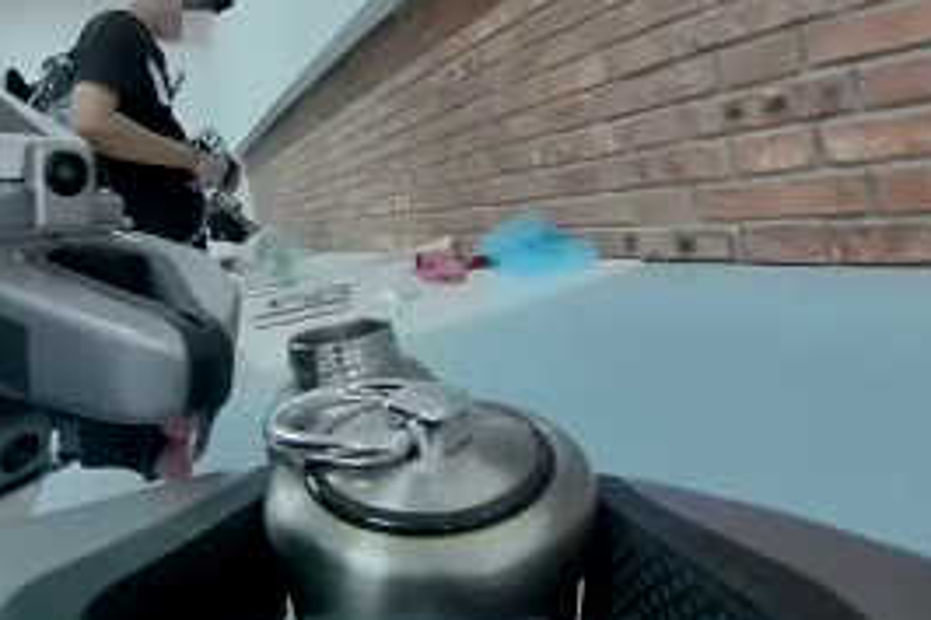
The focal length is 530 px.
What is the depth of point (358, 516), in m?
0.070
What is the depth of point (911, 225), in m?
0.451
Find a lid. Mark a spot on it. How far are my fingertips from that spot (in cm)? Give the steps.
Where the fingertips would meet: at (403, 491), depth ≈ 10.7 cm
Lid: at (400, 457), depth ≈ 7.7 cm
Forward = object depth - fingertip depth = 7.7 - 10.7 = -3.0 cm
Right of the fingertips ≈ 0.2 cm
Down from the fingertips ≈ -2.0 cm
Total distance = √(forward² + right² + down²) = √((-3.0)² + 0.2² + (-2.0)²) = 3.6 cm
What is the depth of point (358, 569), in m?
0.068
